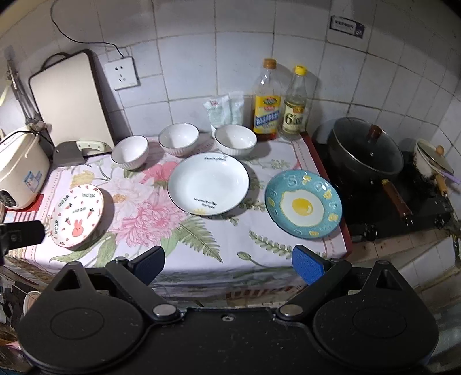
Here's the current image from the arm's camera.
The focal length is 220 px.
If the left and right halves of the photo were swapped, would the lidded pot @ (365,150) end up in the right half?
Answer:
no
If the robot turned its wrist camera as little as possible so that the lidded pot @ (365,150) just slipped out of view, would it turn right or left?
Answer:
left
